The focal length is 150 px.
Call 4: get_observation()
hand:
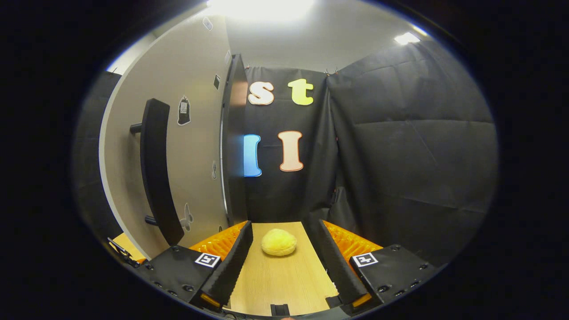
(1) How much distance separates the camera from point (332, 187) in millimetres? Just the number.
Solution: 964
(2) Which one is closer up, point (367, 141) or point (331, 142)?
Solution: point (367, 141)
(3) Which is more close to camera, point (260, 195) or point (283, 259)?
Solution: point (283, 259)
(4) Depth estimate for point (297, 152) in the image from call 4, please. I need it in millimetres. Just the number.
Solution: 982
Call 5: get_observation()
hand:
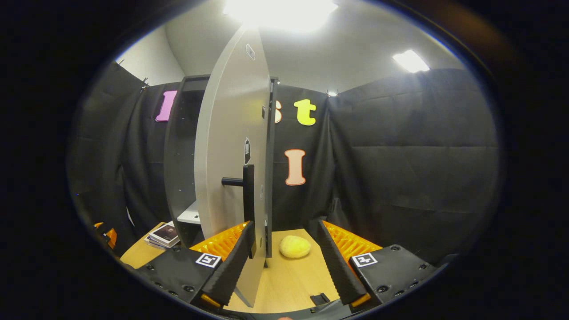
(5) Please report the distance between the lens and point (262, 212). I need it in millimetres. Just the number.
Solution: 424
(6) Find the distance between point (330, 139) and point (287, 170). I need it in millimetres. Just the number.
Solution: 467
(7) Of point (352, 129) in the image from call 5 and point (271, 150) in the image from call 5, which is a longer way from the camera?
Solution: point (352, 129) in the image from call 5
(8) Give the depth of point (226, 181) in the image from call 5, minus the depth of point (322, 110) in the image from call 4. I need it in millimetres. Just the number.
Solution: -838
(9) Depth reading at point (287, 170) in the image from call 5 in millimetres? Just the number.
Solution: 1080
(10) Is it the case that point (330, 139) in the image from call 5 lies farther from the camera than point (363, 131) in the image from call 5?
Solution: yes
